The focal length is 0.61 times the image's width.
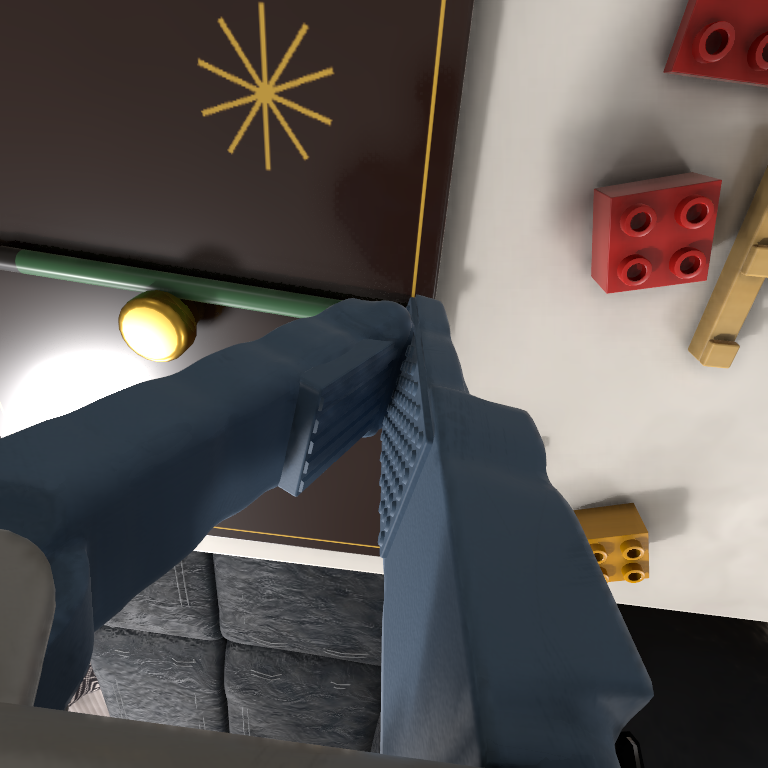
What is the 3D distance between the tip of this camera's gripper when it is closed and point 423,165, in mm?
61

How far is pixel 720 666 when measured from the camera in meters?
0.324

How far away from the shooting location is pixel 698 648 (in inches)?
13.09

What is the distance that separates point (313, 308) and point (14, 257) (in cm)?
11.3

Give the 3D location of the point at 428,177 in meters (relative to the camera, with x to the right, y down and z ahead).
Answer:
(0.015, -0.068, 0.159)

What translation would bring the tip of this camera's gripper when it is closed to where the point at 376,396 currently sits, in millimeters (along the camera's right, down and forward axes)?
(-5, 16, -29)

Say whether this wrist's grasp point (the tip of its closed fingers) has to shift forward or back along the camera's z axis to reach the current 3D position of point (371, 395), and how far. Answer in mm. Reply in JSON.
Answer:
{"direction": "back", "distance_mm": 32}

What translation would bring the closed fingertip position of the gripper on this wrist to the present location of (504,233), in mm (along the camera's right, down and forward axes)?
(41, -43, 32)

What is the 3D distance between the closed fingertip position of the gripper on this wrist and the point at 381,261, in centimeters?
4.4

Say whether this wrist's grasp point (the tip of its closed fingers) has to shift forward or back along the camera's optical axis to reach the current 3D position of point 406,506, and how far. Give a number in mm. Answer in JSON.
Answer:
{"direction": "back", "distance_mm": 58}

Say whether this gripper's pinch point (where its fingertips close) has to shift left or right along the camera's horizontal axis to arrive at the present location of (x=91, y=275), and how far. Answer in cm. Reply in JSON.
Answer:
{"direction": "left", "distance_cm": 11.1}

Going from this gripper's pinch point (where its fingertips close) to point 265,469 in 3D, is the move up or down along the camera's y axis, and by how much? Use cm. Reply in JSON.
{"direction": "down", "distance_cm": 2.9}

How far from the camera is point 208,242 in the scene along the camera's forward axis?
177 mm

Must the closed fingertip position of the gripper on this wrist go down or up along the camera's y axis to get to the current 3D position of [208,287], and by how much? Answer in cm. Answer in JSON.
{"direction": "up", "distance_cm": 2.3}

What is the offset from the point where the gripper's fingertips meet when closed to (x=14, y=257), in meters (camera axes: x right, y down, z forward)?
(-0.140, -0.034, 0.034)

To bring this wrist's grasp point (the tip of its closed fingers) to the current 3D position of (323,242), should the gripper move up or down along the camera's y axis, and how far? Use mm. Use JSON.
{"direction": "up", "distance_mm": 38}

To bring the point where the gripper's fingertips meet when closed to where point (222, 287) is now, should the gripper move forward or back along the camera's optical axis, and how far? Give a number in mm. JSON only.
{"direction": "forward", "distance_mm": 33}

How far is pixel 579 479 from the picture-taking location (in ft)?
0.754
